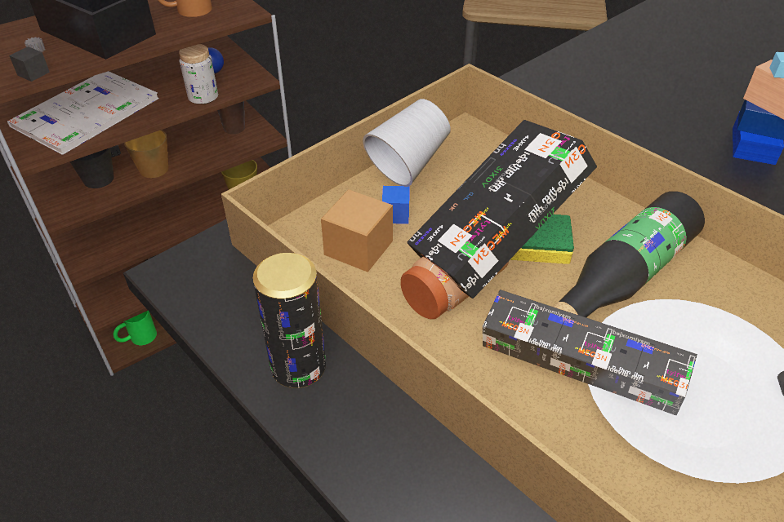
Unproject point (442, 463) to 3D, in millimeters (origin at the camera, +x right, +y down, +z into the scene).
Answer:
(44, 176, 608)

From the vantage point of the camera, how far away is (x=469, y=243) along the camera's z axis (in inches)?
26.40

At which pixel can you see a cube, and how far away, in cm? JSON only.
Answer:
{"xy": [398, 201], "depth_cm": 80.5}

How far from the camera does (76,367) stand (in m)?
1.762

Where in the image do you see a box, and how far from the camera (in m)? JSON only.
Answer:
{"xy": [502, 205], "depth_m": 0.677}

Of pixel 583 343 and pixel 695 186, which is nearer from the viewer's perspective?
pixel 583 343

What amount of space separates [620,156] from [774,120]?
228mm

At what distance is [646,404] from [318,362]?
11.64 inches

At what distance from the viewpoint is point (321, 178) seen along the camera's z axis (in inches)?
33.34

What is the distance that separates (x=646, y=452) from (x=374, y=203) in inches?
14.45

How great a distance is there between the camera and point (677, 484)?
0.592m

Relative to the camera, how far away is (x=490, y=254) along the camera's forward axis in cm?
66.8

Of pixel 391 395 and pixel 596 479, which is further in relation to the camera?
pixel 391 395

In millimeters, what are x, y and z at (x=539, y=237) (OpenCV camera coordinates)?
(162, -26, 772)

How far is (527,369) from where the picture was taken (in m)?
0.677

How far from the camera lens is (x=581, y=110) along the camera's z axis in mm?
1004

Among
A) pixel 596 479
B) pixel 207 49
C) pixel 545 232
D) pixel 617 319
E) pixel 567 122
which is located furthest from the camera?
pixel 207 49

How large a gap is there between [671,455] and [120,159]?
137.2 cm

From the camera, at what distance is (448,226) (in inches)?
27.70
